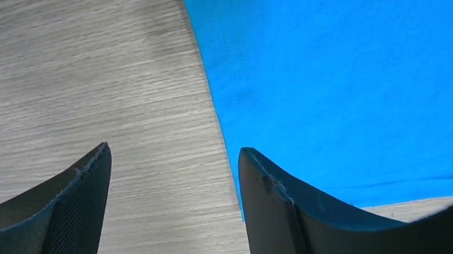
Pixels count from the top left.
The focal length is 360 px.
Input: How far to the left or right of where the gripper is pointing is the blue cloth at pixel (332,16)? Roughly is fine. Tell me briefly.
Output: Probably 75 mm right.
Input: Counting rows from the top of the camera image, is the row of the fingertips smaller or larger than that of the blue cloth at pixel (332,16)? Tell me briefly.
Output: The row number is larger for the fingertips.
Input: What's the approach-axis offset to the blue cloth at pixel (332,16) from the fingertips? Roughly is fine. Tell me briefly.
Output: Around 60 mm to go.
